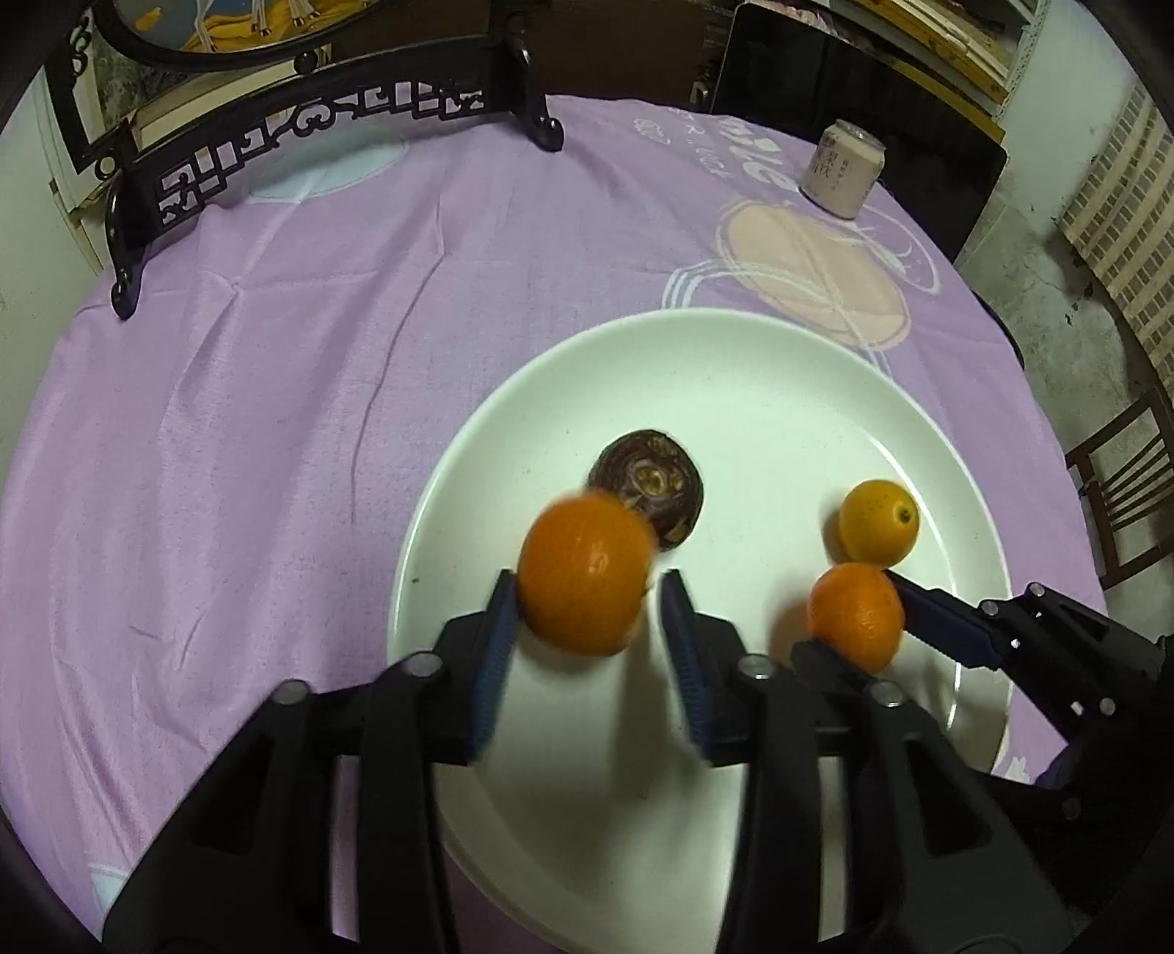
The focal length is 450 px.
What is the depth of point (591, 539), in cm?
10.7
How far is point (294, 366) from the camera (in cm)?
17.5
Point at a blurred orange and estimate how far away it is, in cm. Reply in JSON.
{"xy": [584, 573], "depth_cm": 10.3}
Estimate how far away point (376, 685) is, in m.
0.069
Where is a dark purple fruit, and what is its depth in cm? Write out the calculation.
Position in the image: (654, 485)
Edges: (609, 444), (697, 520)
Size in pixels = √((697 - 609)² + (520 - 444)²) = 116 px
Physical size ≈ 3.9 cm
Distance = focal length × physical size / size in pixels = 450 × 3.9 / 116 = 15.1 cm
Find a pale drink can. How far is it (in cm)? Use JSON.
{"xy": [841, 169], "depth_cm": 29.1}
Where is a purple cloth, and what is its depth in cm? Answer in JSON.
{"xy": [257, 368], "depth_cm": 17.2}
